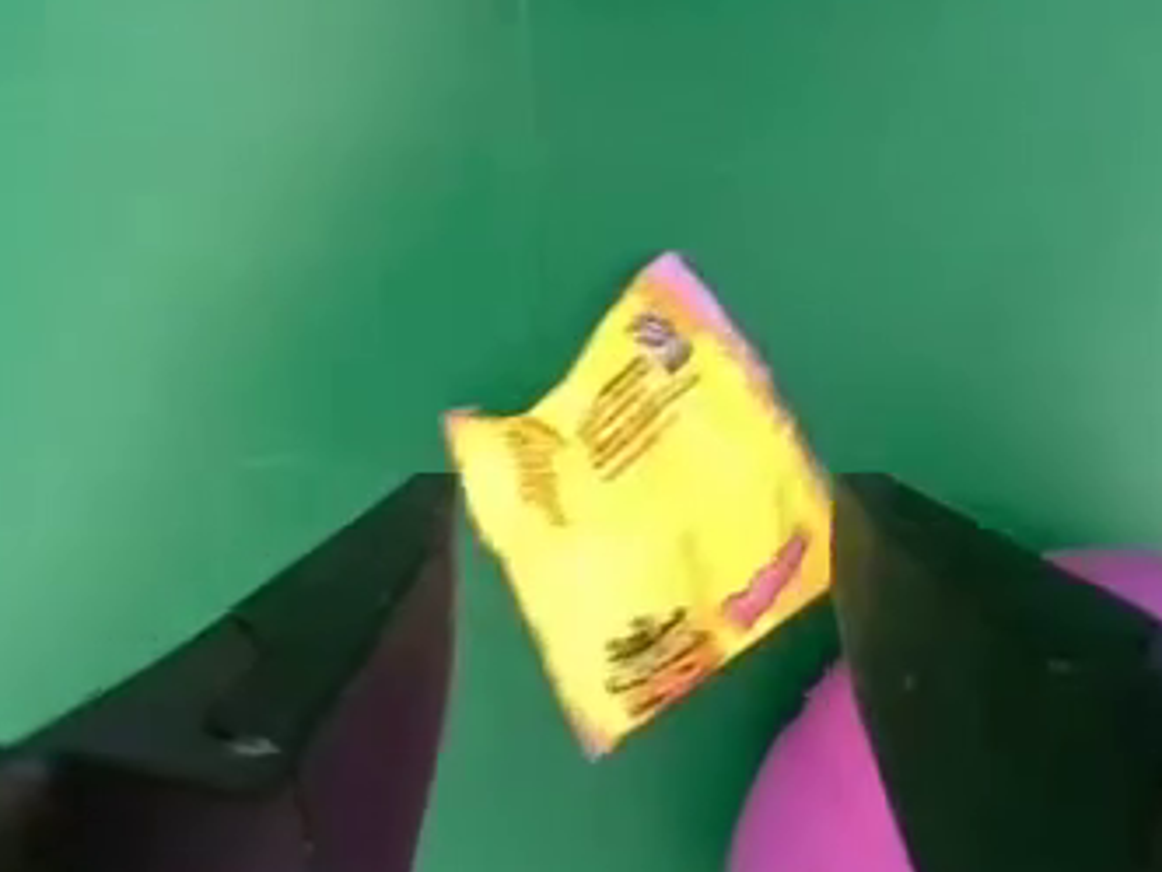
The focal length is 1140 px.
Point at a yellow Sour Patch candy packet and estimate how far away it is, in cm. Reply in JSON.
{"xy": [645, 488], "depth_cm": 21.7}
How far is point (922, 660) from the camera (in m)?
0.082
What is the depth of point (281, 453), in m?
0.224
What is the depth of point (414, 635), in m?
0.088
